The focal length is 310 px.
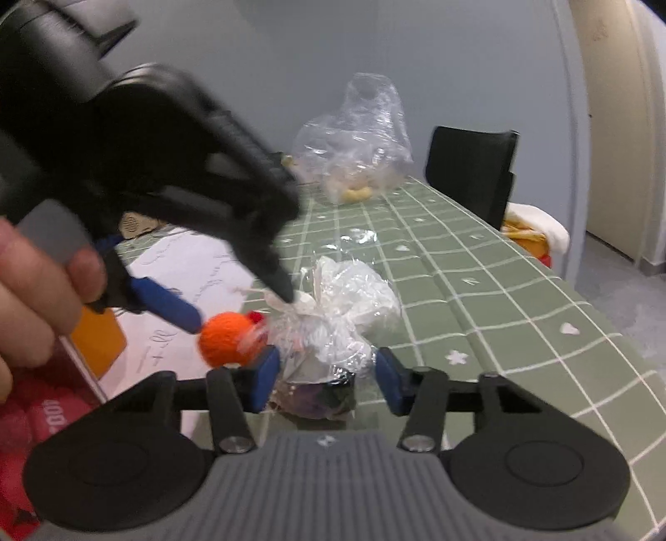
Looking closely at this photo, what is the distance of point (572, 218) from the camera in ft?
3.298

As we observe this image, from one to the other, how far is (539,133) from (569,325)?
41.63 inches

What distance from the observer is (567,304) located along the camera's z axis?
0.204 m

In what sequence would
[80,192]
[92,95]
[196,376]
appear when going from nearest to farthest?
[92,95] < [80,192] < [196,376]

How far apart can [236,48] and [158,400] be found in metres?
1.019

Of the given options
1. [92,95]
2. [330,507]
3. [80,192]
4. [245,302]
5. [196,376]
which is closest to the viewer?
[330,507]

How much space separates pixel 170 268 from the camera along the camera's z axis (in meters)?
0.430

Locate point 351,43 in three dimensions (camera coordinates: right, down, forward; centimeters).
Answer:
(7.1, -71.3, 73.6)

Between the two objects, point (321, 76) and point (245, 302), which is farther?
point (321, 76)

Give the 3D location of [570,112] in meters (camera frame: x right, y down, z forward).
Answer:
(0.944, -0.659, 0.798)

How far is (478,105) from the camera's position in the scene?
81.9 centimetres

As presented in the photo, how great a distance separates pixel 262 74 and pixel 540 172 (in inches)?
40.65

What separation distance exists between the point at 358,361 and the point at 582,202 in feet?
4.608

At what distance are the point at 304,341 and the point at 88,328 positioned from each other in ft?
0.715

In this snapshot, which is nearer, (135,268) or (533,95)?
(135,268)

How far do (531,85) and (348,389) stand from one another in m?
1.216

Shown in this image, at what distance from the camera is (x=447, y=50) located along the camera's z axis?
2.413 feet

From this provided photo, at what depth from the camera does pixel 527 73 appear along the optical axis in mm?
746

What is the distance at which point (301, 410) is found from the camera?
0.425 feet

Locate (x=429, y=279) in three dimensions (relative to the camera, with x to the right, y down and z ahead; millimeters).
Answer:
(96, -2, 285)

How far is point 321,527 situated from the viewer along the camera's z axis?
37mm

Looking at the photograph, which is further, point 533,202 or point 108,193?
point 533,202

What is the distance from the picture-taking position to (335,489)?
0.146 feet
